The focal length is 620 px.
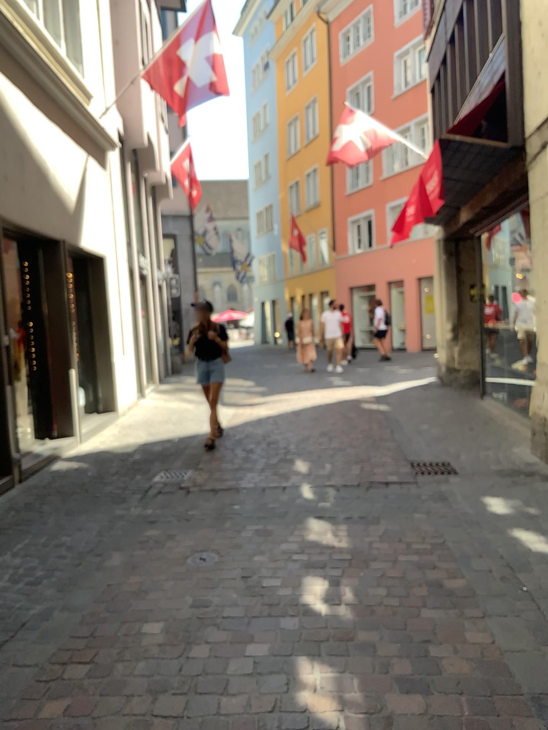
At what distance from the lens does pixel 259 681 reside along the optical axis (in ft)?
7.58

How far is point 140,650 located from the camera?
2607 millimetres

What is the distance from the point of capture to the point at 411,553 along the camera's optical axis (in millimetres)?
3512

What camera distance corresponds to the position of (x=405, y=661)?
7.93ft

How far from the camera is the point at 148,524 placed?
425 centimetres

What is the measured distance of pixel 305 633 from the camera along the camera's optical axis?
2.66 metres

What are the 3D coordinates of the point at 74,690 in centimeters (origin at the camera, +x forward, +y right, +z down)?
(237, -77, 125)

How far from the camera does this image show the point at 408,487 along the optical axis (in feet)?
16.0

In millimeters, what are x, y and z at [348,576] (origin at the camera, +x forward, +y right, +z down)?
(3232, 381, 1113)

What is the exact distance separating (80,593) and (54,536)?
98cm

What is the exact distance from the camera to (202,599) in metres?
3.05

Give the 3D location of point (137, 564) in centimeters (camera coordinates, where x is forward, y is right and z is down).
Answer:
(356, -79, 116)

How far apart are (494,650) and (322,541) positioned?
1.39 metres

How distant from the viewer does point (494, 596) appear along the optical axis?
2.96 meters
